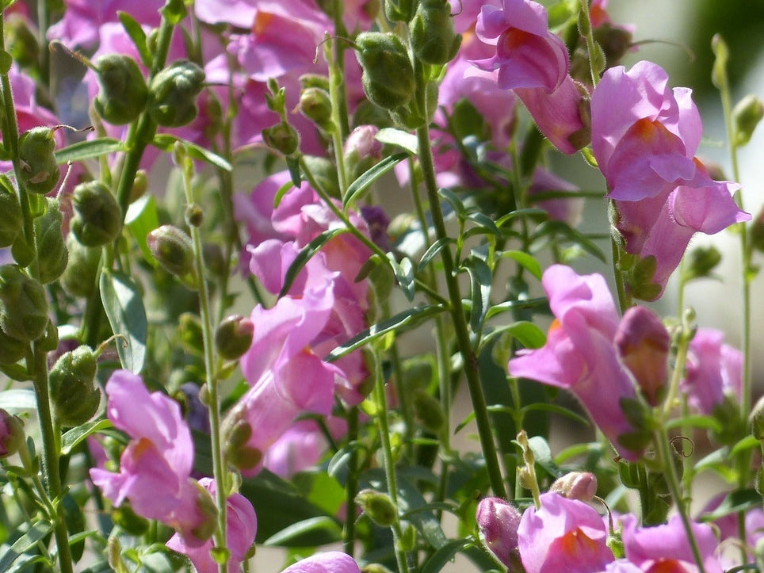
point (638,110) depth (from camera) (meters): 0.350
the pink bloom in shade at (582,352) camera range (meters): 0.355
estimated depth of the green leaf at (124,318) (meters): 0.378
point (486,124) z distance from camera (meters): 0.433
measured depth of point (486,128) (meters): 0.433
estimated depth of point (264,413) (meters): 0.366
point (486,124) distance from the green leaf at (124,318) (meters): 0.097
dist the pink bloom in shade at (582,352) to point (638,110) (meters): 0.041
